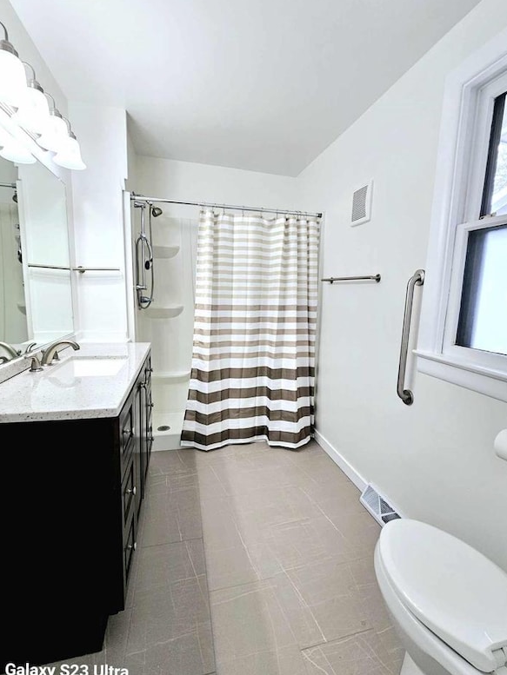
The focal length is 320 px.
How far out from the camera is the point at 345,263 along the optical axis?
2.24m

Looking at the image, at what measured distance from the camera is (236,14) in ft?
4.33

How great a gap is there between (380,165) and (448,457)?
1597mm

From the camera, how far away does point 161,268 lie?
113 inches

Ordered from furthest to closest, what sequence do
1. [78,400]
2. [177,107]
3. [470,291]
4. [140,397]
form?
1. [177,107]
2. [140,397]
3. [470,291]
4. [78,400]

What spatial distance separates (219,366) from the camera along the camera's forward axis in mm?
2568

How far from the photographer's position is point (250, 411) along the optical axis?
8.75 feet

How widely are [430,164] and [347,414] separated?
1.58 m

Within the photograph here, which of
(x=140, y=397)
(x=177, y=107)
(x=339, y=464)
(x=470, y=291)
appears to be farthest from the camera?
(x=339, y=464)

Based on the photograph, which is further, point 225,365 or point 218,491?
point 225,365

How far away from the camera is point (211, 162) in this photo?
109 inches

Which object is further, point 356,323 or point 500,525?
point 356,323

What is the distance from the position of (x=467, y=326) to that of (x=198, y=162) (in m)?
2.49

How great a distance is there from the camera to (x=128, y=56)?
5.21 feet

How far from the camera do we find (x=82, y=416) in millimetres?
1026

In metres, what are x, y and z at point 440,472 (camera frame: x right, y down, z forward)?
(0.86, 0.62, 1.43)

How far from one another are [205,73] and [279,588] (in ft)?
8.35

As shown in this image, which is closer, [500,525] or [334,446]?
[500,525]

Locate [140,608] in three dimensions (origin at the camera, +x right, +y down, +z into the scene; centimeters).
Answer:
(-46, 111, 131)

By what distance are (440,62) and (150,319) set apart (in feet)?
8.37

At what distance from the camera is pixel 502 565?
1.14m

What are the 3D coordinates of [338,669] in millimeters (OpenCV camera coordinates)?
(298, 1159, 1097)

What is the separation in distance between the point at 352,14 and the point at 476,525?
6.99 feet
